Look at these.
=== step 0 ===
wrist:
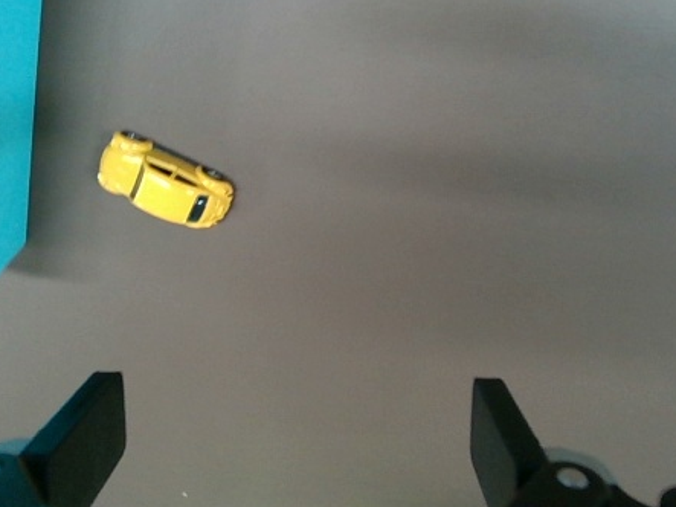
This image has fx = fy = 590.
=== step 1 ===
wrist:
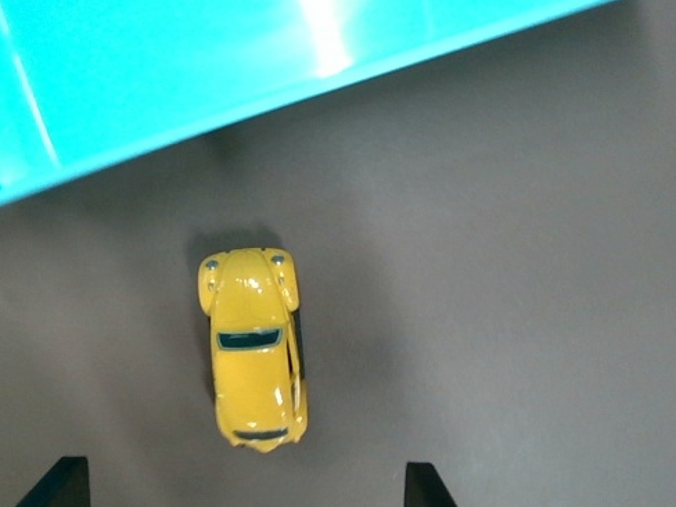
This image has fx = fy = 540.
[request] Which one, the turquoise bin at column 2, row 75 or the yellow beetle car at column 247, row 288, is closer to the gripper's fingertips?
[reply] yellow beetle car
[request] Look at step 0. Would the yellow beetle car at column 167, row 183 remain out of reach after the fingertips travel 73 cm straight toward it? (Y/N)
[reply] N
